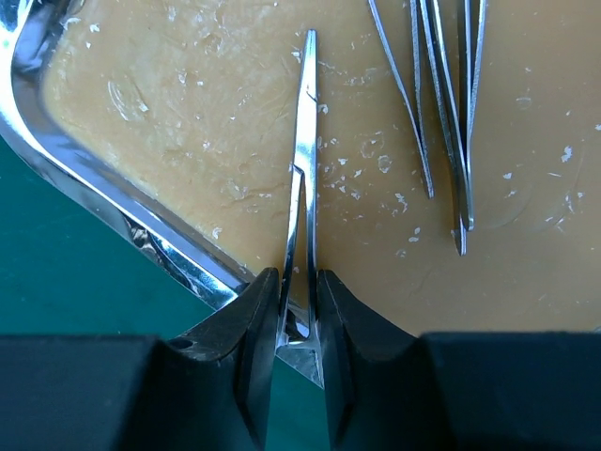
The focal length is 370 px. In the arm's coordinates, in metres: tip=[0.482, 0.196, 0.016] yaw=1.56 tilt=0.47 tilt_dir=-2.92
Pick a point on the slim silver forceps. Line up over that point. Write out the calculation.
Slim silver forceps: pixel (302, 169)
Spot straight below the gripper: (291, 270)
Offset right in the image ~ 0.005 m
Offset up in the image ~ 0.043 m
Image right, in the arm's axes = (cos(yaw), sin(yaw)) = (cos(1.56), sin(1.56)) = (0.011, 1.000)
Image up, in the arm's axes = (-sin(yaw), cos(yaw)) = (-1.000, 0.011)
Move = offset right * image right + offset up * image up = 0.005 * (0.011, 1.000) + 0.043 * (-1.000, 0.011) = (-0.043, 0.005) m
Goal = tip + move = (0.482, 0.196) + (-0.043, 0.005) = (0.439, 0.201) m
Length of the move = sqrt((-0.043)**2 + 0.005**2) = 0.043 m
Lined up before the move (within 0.02 m)? 0.043 >= 0.02, so no
